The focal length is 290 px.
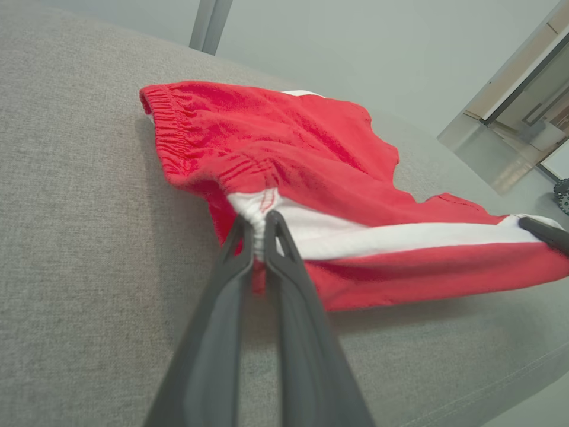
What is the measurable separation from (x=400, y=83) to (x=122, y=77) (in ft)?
3.134

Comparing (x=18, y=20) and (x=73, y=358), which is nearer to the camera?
(x=73, y=358)

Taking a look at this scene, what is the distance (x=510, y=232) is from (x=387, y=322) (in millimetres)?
127

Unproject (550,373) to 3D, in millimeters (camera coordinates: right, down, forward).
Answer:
(247, 150, 289)

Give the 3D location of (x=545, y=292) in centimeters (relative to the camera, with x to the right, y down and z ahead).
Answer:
(31.1, 9.4, 37.3)

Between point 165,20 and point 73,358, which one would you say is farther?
point 165,20

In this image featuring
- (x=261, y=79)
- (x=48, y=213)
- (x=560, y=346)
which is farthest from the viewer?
(x=261, y=79)

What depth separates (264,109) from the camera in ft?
0.905

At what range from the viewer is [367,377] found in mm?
185

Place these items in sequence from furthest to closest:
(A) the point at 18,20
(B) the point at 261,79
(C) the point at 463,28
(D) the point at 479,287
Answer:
(C) the point at 463,28
(B) the point at 261,79
(A) the point at 18,20
(D) the point at 479,287

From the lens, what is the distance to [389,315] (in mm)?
225

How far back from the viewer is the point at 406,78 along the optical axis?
3.203 feet

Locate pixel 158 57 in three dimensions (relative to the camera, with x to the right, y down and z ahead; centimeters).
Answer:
(-14.0, -17.4, 30.3)

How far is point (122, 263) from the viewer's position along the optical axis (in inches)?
5.76

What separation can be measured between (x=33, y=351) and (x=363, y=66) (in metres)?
0.984

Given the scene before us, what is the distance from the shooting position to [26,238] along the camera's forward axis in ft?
0.421

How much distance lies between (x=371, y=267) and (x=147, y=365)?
124mm

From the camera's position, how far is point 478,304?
287 millimetres

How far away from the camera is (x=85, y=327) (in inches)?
4.87

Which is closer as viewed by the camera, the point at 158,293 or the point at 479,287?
the point at 158,293

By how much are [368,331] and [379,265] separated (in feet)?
0.213

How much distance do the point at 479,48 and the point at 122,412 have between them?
1.287 m

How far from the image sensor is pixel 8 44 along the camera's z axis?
20.2 cm
